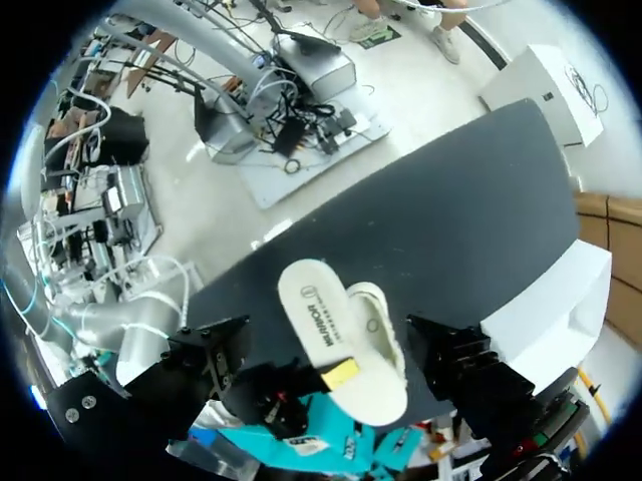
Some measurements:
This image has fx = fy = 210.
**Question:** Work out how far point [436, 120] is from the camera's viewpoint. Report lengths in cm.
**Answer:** Approx. 85.9 centimeters.

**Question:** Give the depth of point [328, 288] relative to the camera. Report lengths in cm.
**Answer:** Approx. 19.8 centimeters.

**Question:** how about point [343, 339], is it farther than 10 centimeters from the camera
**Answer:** Yes.

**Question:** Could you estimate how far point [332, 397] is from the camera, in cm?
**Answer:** Approx. 21.1 centimeters.

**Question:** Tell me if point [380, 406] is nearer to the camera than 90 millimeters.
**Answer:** No.

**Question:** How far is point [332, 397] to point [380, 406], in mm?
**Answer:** Approx. 63 millimeters.

